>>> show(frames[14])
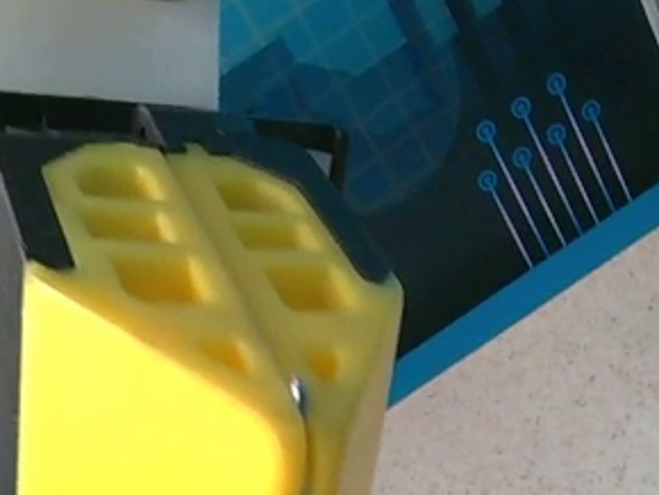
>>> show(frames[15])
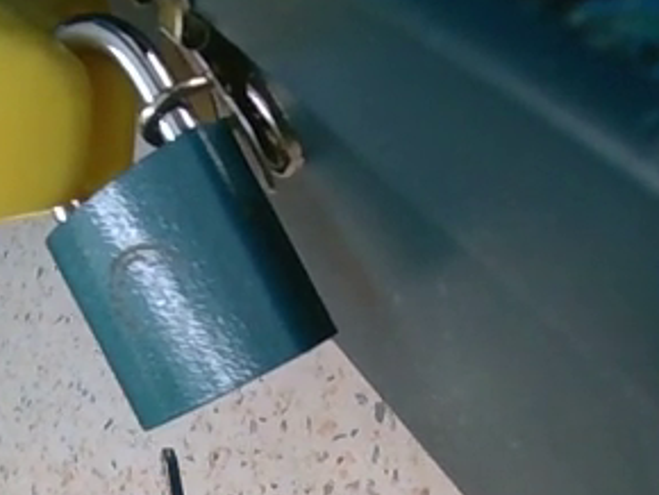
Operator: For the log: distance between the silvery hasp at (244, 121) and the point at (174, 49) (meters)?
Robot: 0.010 m
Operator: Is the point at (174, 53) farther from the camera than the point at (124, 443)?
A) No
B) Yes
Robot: A
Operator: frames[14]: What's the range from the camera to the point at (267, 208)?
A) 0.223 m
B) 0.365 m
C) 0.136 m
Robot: C
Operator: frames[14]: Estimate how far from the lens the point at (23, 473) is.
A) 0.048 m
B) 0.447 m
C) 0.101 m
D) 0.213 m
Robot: C
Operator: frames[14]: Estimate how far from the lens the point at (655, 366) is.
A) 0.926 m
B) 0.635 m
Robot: B
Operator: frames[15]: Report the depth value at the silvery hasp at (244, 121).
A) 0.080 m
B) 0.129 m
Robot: A
